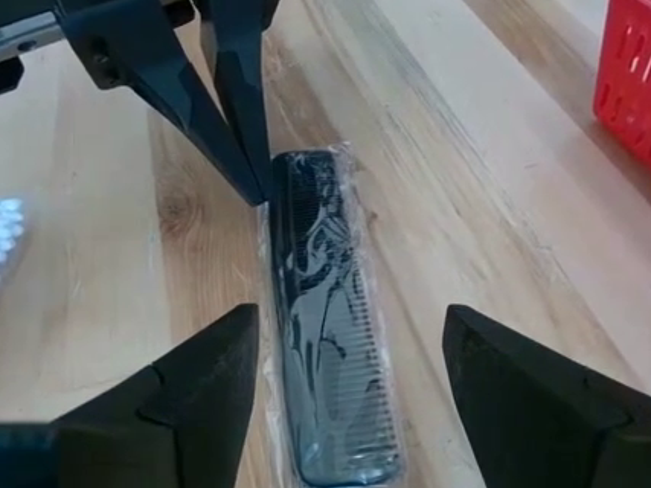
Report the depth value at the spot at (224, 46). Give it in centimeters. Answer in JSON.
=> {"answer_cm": 16.1}
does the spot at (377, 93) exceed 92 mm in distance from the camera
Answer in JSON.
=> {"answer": true}
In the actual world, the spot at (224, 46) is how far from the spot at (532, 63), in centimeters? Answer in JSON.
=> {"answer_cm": 15.0}
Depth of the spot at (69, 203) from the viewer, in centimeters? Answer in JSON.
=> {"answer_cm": 19.9}
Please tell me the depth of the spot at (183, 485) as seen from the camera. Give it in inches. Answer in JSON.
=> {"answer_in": 2.4}
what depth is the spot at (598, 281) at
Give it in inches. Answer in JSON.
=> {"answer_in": 6.5}
